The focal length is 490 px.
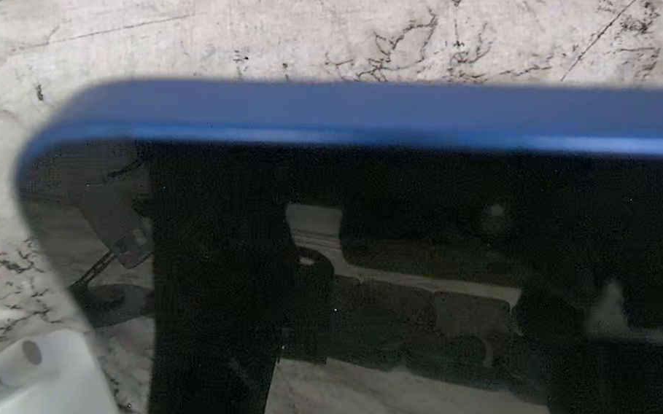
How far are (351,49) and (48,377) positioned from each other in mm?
172

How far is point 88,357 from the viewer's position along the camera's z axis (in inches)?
7.70

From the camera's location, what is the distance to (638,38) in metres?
0.21

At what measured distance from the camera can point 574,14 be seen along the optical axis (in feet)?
0.70

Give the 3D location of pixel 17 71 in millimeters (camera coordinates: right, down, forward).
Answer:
(-146, -61, 239)

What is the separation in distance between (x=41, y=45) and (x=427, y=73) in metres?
0.18

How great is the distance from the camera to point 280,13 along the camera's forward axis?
23.1cm

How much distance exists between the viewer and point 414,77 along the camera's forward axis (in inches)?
8.50

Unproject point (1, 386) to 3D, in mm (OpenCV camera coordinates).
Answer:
(-111, 56, 181)

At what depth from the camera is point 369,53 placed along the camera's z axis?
221mm

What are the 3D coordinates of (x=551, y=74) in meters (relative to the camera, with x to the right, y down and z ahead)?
(0.099, -0.056, 0.209)

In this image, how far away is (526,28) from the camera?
21.6 centimetres

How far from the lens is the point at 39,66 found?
23.8 centimetres

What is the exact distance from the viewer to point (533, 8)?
0.713 ft
